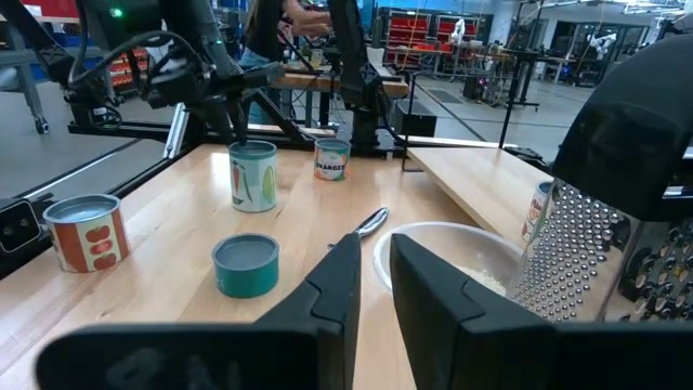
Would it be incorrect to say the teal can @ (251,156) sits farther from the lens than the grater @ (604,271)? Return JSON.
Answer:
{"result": "no"}
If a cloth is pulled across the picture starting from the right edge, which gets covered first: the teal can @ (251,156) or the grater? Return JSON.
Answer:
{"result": "the grater"}
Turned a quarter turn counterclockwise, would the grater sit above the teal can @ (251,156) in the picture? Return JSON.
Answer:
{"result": "yes"}
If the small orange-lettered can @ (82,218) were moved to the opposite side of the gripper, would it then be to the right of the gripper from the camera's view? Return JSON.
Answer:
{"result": "yes"}
